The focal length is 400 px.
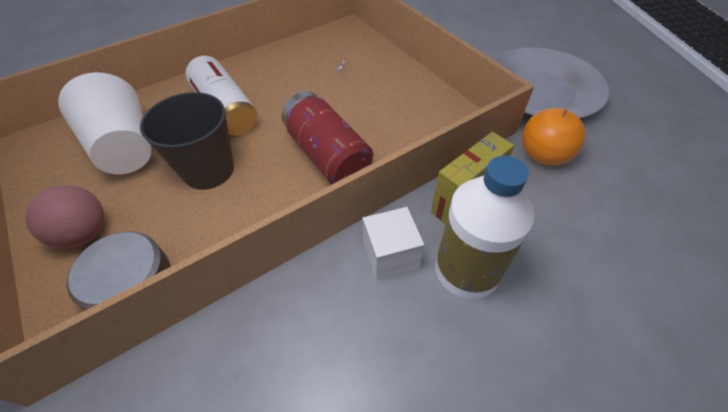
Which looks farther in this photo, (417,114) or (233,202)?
(417,114)

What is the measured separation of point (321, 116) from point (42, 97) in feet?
1.30

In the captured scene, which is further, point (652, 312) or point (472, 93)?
point (472, 93)

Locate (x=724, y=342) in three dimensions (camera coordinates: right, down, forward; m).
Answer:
(0.333, 0.126, 0.365)

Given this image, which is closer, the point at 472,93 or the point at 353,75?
the point at 472,93

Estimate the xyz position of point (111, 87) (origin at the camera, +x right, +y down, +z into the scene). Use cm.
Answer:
(-30.6, -14.4, 47.9)

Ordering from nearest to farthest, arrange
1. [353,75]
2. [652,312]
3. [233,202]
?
1. [652,312]
2. [233,202]
3. [353,75]

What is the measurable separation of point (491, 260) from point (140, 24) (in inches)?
29.61

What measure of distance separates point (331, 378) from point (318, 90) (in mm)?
410

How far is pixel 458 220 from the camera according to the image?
0.32 metres

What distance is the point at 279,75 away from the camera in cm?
62.0

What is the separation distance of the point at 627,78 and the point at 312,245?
0.55 m

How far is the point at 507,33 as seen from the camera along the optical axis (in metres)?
0.69

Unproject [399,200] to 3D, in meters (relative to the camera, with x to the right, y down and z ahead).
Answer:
(0.042, -0.007, 0.471)

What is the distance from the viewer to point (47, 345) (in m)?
0.31

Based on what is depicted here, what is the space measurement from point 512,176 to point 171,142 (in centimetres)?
38.9

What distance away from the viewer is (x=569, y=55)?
23.96 inches

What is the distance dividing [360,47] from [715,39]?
57.3 cm

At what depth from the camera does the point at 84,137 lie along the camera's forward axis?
0.44 meters

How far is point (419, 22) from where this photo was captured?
1.936ft

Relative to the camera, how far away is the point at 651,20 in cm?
68.3

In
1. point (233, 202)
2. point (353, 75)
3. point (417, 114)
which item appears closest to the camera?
point (233, 202)

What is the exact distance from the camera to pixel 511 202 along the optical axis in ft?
0.98
